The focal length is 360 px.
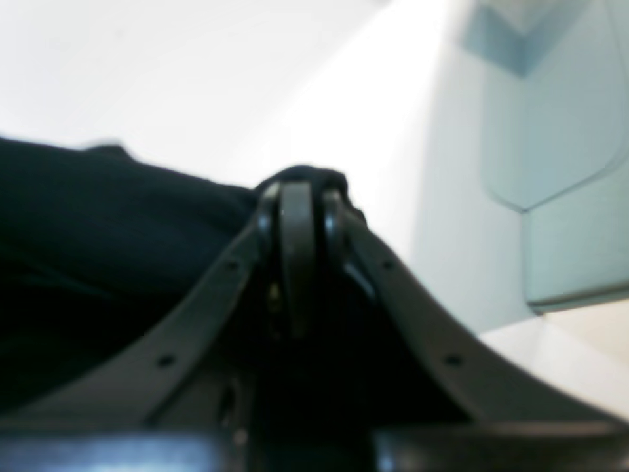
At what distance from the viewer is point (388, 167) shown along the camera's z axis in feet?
1.07

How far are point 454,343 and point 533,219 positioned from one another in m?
0.35

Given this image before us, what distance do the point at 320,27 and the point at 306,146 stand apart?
0.15 metres

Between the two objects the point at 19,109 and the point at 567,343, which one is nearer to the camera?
the point at 19,109

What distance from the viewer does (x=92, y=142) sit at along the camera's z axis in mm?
238

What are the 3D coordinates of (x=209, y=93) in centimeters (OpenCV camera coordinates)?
(-8.3, -11.3, 28.5)

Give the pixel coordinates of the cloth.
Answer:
(56, 217)

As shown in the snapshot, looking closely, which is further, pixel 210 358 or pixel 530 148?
pixel 530 148

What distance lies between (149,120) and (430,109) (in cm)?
27.3

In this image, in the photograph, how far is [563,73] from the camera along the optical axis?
0.38 meters

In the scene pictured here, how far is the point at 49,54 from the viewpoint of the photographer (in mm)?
249

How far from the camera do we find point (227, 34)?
12.32 inches

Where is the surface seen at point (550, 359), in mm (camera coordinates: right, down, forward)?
(210, 110, 319)

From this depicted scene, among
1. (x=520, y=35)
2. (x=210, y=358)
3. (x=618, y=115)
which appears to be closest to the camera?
(x=210, y=358)

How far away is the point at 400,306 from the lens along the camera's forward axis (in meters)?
0.07

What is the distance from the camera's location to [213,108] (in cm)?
28.1

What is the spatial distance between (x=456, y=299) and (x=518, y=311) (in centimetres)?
7.0

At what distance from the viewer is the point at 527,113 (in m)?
0.41
